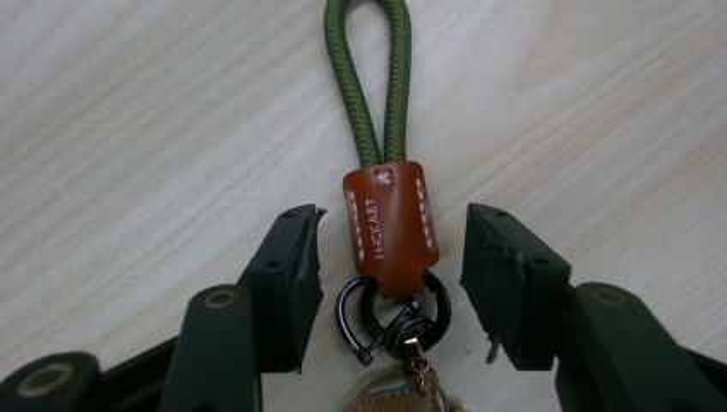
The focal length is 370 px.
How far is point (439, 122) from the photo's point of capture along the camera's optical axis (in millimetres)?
124

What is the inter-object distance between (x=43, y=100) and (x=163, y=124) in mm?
41

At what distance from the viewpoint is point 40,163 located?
0.122 metres

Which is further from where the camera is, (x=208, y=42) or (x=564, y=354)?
(x=208, y=42)

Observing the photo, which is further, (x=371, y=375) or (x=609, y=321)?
(x=371, y=375)

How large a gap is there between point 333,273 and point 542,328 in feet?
0.219

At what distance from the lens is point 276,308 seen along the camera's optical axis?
6.8 centimetres

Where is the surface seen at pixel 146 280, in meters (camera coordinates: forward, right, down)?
(0.120, -0.070, 0.024)

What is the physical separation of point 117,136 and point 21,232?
0.044 m

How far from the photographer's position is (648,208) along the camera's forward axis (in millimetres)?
122

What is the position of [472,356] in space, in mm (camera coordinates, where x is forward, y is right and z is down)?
(119, 36, 48)

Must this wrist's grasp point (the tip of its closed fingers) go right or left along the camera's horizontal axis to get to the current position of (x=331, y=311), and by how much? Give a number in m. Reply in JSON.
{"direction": "left", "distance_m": 0.020}

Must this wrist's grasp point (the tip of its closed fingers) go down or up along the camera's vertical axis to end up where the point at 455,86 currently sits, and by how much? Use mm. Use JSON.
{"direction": "up", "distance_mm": 46}

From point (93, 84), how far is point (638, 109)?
184mm

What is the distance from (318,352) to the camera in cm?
11.9

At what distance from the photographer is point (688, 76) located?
4.94 inches

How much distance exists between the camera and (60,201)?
0.121 metres

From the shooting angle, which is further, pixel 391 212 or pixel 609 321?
pixel 391 212

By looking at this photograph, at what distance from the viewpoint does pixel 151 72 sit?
0.408 feet

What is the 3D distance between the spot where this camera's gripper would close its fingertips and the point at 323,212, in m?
0.024

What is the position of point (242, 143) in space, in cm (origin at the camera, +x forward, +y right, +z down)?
(12.3, -3.9, -2.1)

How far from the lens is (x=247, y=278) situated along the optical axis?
0.068 metres

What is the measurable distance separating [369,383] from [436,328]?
0.033 m

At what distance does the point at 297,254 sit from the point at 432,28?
0.306 ft

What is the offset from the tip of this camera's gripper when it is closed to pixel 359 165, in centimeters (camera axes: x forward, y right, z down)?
(1.1, -1.2, -2.0)
